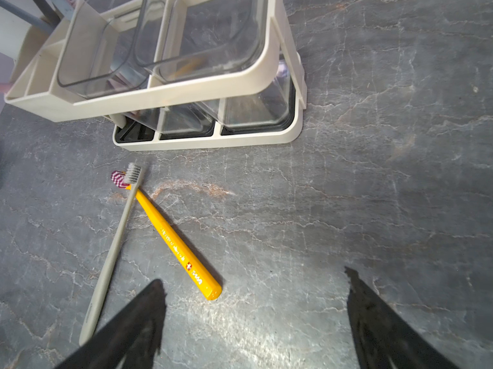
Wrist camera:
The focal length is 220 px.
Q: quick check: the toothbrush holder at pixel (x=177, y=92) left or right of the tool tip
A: left
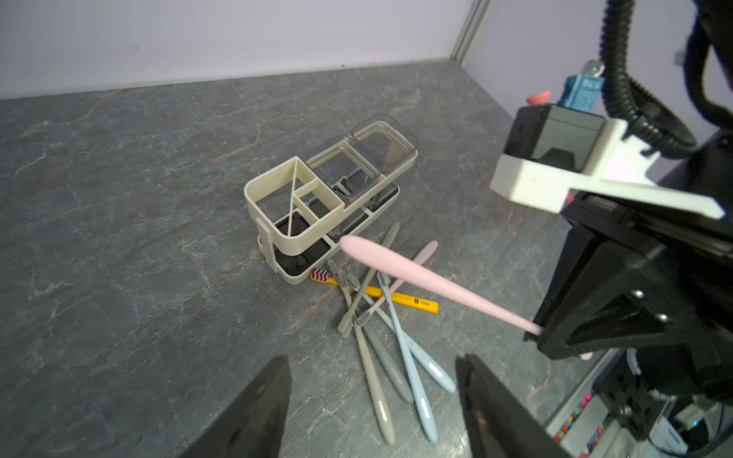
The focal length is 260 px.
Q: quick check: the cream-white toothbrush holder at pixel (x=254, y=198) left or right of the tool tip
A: left
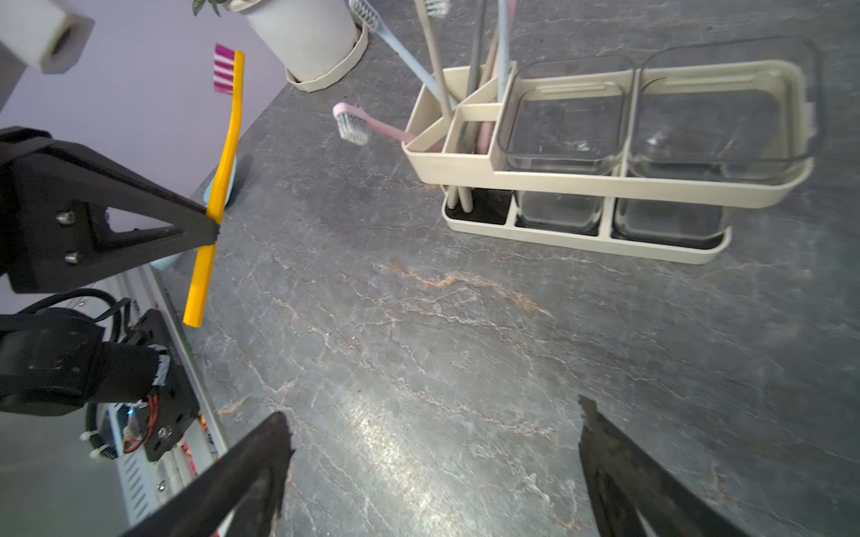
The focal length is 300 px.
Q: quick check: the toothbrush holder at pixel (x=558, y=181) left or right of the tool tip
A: right
